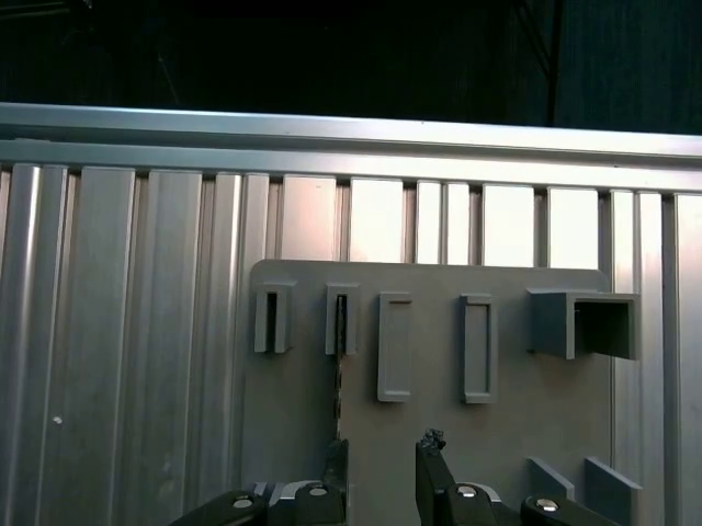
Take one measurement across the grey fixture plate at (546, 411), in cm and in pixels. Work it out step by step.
True size ~ 20.9 cm
Edge pixels: (245, 390), (610, 401)
Size in the image = sqrt((610 - 245)**2 + (401 - 390)**2) = 365 px
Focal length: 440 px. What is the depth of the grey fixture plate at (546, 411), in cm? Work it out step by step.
Depth = focal length * true size / size in the image = 440 * 20.9 / 365 = 25.2 cm
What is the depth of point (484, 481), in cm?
24.2
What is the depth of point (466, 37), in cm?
110.3
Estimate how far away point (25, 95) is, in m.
1.06
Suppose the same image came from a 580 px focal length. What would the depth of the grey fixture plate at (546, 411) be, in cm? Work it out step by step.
Depth = focal length * true size / size in the image = 580 * 20.9 / 365 = 33.2 cm
